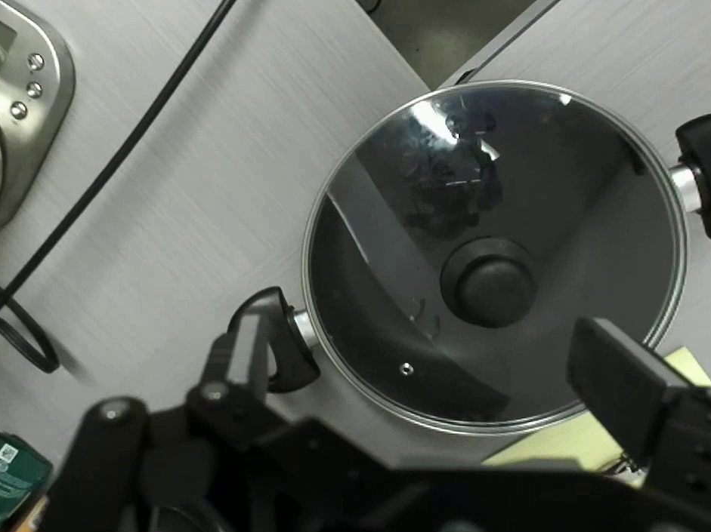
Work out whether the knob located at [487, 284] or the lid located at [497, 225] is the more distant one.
The lid is further away.
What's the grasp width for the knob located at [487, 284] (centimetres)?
Close to 5.9 centimetres.
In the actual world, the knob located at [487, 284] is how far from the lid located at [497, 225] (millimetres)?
roughly 84 millimetres
